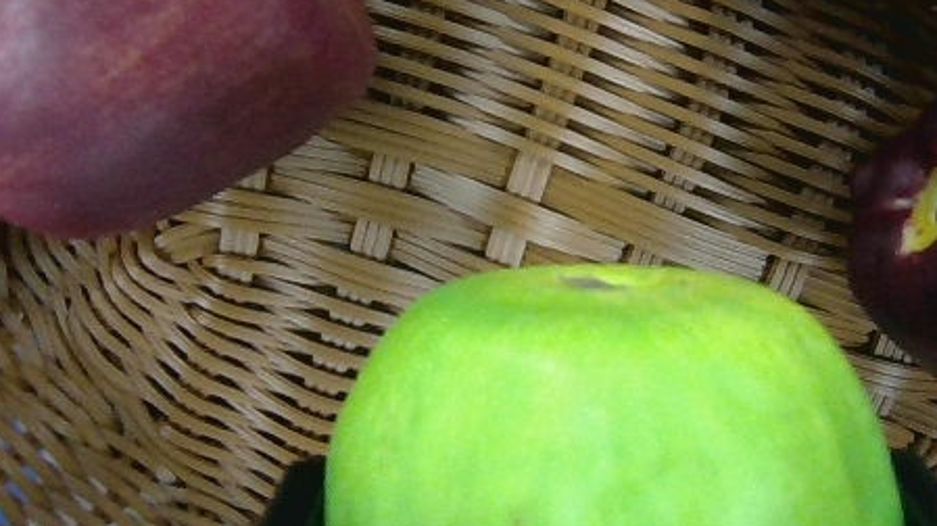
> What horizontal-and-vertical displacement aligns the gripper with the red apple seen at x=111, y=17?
3 in to the left; 3 in up
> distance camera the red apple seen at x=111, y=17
5 in
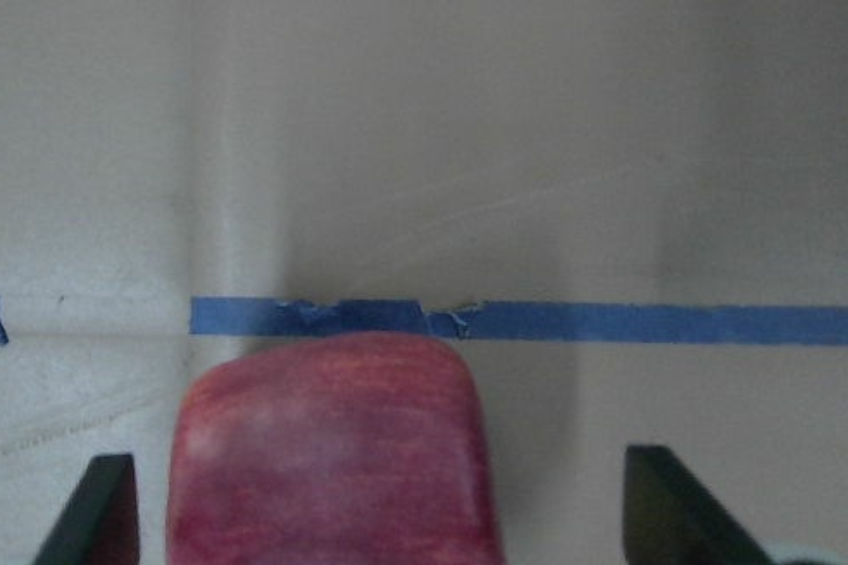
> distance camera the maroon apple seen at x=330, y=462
6 in
